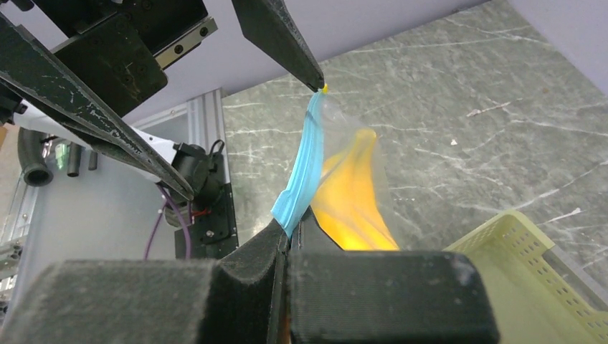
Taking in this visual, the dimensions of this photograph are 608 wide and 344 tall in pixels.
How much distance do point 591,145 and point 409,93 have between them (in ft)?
1.03

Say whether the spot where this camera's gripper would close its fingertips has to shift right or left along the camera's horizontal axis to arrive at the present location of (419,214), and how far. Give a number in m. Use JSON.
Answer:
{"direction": "right", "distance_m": 0.189}

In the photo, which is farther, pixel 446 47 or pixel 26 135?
pixel 26 135

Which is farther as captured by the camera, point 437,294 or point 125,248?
point 125,248

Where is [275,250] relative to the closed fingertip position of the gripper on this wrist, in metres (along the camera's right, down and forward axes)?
(-0.004, 0.004, -0.063)

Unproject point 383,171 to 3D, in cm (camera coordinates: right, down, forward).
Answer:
(13.3, 0.2, 55.9)

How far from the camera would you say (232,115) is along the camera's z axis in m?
0.74

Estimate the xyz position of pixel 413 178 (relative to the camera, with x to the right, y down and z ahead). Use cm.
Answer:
(18.5, 1.3, 55.4)

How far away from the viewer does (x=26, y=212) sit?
743 mm

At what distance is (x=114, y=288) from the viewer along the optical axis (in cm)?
3.2

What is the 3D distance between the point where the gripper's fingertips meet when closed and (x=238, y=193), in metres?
0.50

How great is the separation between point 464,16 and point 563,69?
0.24 meters

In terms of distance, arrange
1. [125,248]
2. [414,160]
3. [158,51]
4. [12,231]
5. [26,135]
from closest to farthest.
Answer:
[158,51]
[414,160]
[125,248]
[12,231]
[26,135]

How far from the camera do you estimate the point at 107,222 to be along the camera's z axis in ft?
2.19

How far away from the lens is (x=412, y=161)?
1.870ft

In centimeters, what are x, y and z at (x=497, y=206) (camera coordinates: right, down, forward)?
(30.2, 5.8, 49.7)

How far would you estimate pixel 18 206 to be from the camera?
760 millimetres

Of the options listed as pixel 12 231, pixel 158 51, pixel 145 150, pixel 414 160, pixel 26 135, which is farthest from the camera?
pixel 26 135

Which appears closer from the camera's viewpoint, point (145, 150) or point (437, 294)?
point (437, 294)

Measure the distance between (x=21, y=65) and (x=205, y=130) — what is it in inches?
24.63

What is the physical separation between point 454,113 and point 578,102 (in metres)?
0.20

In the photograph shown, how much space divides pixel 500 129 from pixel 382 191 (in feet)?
0.80

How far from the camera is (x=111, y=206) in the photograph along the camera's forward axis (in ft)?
2.25

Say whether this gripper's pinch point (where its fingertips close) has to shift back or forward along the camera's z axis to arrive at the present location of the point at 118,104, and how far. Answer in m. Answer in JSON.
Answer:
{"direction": "forward", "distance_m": 0.033}

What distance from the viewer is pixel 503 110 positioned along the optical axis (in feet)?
1.89

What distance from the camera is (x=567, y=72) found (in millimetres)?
582

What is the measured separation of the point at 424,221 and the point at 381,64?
37.4 centimetres
